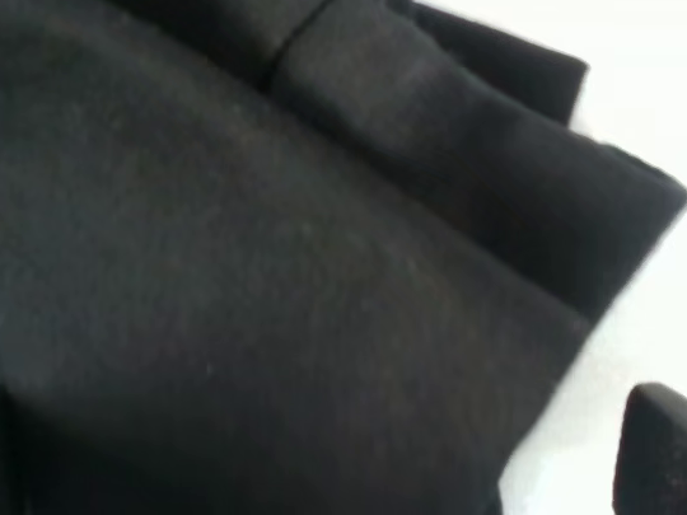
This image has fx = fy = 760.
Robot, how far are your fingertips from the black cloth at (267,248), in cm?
About 2.7 cm
